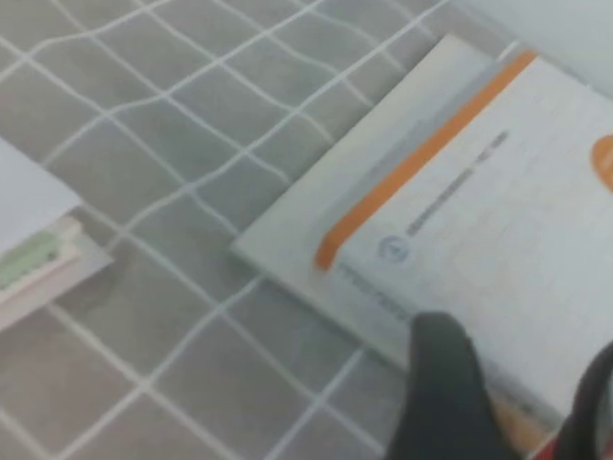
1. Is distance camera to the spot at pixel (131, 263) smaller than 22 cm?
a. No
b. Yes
a. No
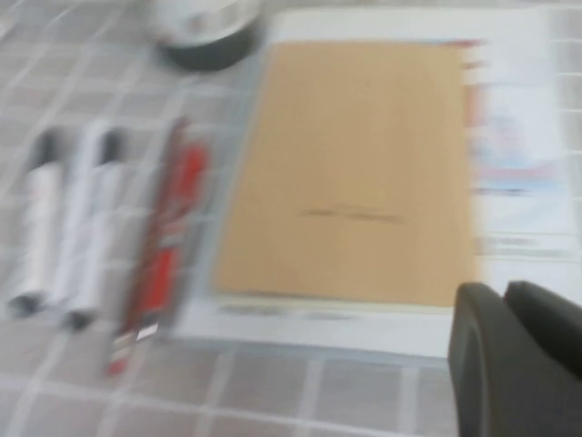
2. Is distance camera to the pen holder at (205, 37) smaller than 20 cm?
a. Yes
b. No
b. No
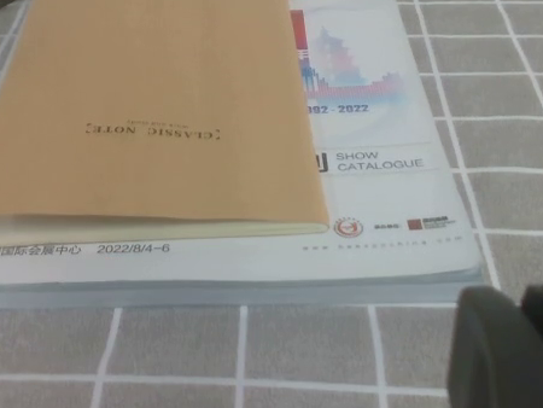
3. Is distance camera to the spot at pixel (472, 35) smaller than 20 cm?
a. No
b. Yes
a. No
